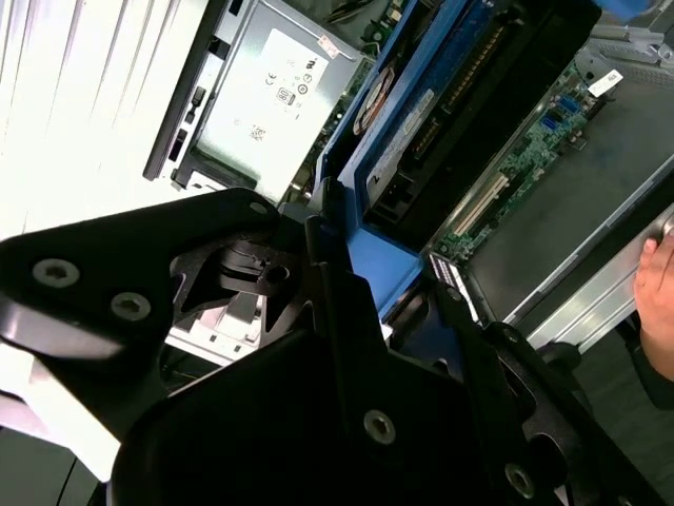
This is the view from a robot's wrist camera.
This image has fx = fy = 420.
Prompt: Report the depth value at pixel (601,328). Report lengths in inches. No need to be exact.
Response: 24 inches

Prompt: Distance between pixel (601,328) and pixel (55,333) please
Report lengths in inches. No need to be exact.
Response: 28 inches

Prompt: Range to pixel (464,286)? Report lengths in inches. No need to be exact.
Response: 19 inches

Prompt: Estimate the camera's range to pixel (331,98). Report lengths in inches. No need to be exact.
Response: 12 inches

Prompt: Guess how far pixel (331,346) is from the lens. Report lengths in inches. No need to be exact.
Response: 3 inches

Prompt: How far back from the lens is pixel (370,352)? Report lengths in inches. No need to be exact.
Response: 3 inches

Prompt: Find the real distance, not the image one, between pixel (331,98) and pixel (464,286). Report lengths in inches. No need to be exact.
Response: 12 inches

